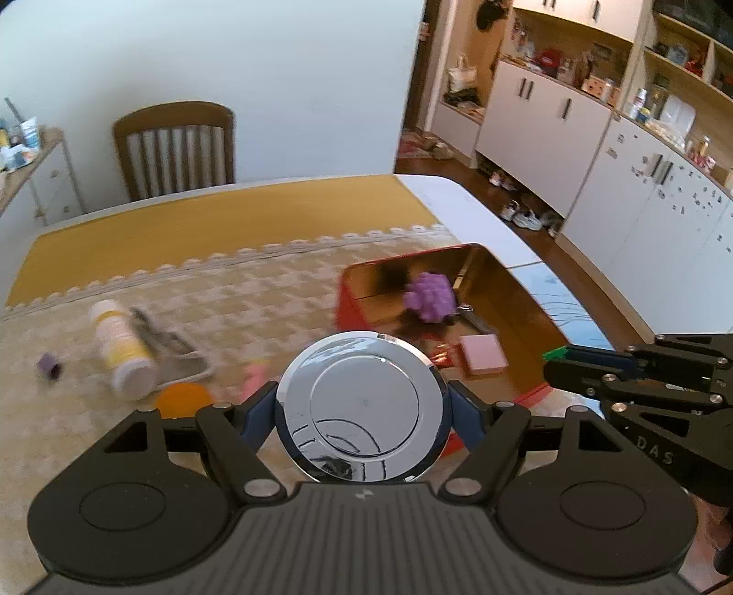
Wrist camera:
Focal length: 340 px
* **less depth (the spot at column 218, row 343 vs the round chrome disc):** the round chrome disc
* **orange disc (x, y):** column 183, row 399
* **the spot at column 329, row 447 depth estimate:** 12.0 cm
